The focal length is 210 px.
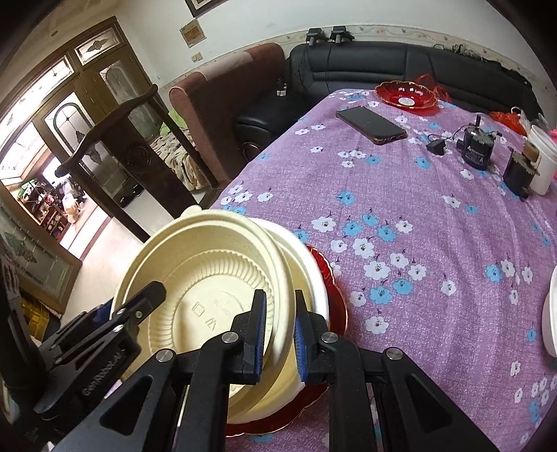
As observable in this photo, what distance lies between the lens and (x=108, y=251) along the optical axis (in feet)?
6.004

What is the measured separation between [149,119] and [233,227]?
3.268m

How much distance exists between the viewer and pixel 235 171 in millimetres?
1387

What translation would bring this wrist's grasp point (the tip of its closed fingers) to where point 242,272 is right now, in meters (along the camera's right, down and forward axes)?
(-0.025, -0.012, 0.027)

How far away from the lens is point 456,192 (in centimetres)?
21.1

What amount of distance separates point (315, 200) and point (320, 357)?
0.224m

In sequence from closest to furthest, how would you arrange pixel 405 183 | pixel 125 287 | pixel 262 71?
1. pixel 125 287
2. pixel 405 183
3. pixel 262 71

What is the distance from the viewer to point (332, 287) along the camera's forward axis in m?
0.161

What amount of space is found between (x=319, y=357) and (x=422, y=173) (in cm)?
30.0

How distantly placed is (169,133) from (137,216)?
1.009 meters

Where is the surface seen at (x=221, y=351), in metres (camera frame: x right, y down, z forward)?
(-0.020, 0.041, 0.069)

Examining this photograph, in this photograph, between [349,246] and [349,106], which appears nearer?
[349,246]

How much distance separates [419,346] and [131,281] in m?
0.256

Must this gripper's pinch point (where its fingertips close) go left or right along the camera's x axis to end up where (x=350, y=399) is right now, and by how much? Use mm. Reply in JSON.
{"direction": "right", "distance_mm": 21}

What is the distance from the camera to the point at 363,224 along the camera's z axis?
23.2cm

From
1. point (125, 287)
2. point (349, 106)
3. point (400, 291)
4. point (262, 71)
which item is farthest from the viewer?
point (262, 71)

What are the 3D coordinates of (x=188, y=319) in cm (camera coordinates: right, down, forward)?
(-7.0, 6.4, 15.4)

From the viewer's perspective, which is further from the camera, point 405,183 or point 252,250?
point 405,183

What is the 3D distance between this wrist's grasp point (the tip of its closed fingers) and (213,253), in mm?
66

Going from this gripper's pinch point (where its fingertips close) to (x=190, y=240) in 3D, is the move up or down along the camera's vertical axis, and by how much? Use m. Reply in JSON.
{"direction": "up", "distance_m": 0.036}

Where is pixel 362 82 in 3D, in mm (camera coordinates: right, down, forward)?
(533, -960, 954)

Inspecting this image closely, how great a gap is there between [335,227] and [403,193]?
10.8 centimetres

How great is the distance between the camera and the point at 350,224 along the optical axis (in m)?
0.237

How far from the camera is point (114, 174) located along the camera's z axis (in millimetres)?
2200

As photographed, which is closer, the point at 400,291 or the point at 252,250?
the point at 252,250

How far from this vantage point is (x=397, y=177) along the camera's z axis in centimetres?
25.6

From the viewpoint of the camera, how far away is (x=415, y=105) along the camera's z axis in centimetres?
35.5
